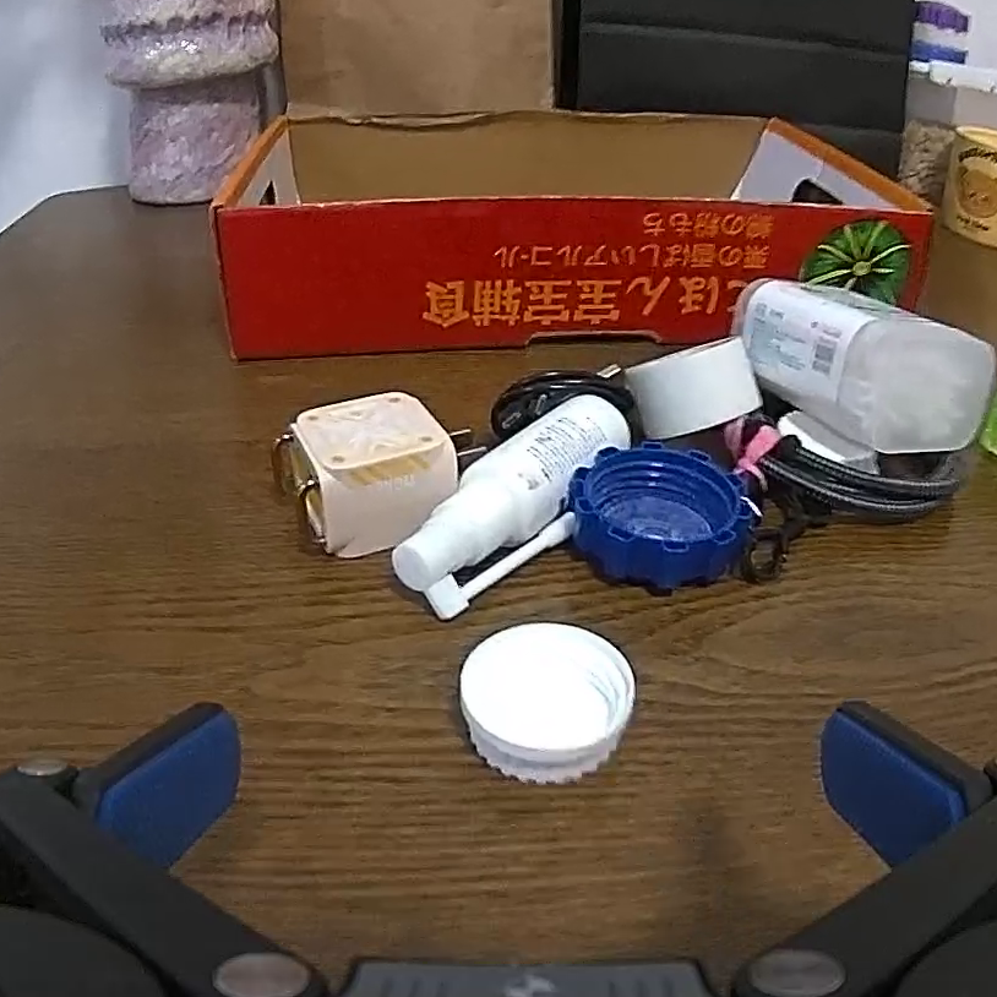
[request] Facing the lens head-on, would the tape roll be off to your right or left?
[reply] Left.
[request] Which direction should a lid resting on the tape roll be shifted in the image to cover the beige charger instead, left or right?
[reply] Left.
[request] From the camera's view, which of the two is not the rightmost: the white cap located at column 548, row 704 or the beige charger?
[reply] The beige charger.
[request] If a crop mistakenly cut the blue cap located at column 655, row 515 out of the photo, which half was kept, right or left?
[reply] Left.
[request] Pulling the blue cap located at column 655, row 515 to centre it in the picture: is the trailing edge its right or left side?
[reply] Right.
